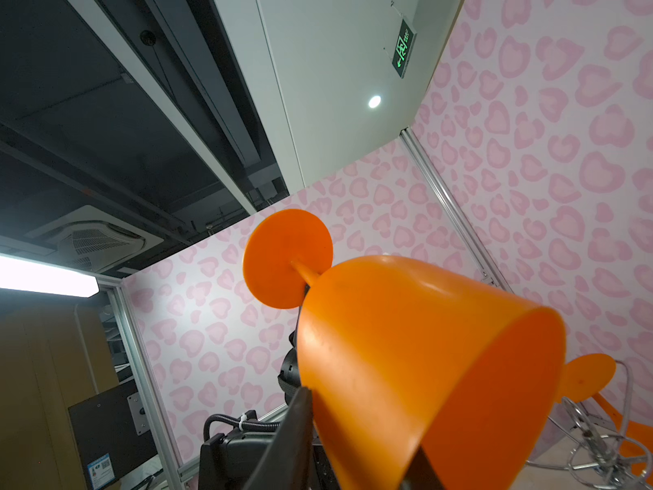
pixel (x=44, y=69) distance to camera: 2021 millimeters.
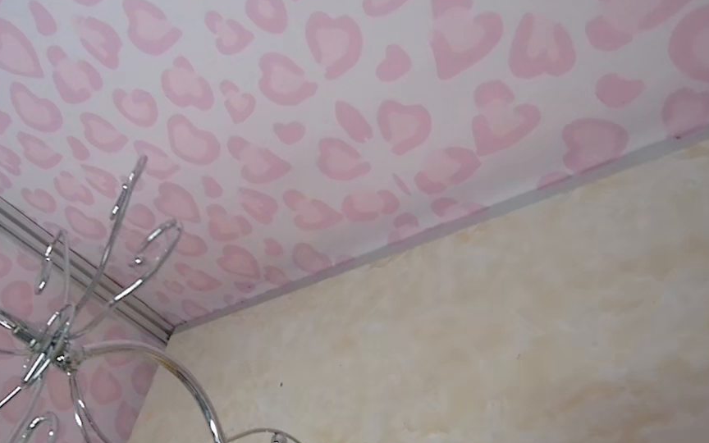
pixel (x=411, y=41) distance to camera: 557 millimeters.
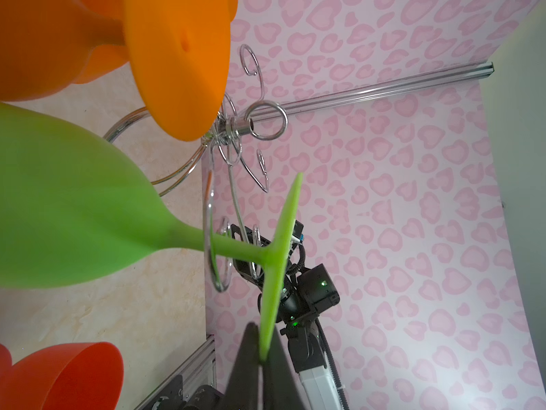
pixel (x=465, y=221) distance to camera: 735 millimeters.
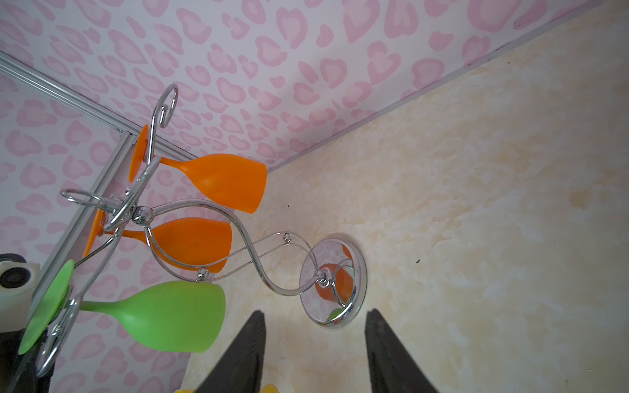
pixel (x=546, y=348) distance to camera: 207 millimeters.
